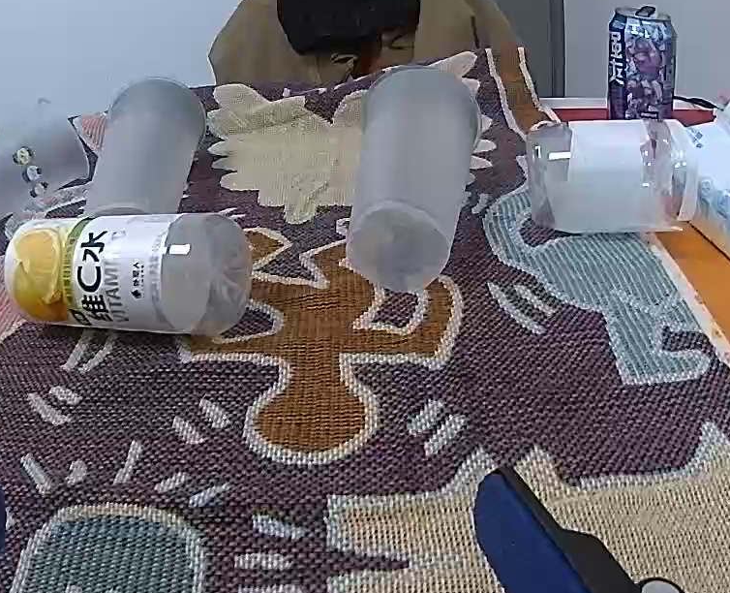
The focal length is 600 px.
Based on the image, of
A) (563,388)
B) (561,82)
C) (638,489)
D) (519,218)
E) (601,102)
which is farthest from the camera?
(561,82)

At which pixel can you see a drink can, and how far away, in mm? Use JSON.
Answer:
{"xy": [642, 61], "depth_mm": 449}

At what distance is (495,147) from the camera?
47.9 cm

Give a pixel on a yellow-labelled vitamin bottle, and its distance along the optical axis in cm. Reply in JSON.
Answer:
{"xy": [127, 274], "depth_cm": 27.1}

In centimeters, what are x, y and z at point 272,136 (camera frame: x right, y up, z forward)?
(-8.1, 14.7, 52.6)

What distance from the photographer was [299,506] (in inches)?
8.61

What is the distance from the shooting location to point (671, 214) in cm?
32.5

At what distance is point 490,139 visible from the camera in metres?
0.50

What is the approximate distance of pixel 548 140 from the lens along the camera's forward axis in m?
0.34

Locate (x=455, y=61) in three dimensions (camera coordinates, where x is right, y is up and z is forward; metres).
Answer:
(0.096, 0.226, 0.547)

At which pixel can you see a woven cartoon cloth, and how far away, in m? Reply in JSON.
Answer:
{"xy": [335, 415], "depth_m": 0.258}

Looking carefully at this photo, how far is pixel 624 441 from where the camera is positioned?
0.23 m

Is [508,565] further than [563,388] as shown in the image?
No

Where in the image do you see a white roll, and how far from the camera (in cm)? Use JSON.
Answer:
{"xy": [611, 189], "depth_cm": 32.5}

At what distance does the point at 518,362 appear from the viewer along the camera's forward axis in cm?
27.6

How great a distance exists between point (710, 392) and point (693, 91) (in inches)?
44.70

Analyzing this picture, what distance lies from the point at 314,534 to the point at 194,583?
0.05 m

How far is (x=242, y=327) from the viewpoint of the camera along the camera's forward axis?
1.019ft

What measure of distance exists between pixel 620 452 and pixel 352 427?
4.57 inches

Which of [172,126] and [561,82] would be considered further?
[561,82]

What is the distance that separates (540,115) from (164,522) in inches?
18.52
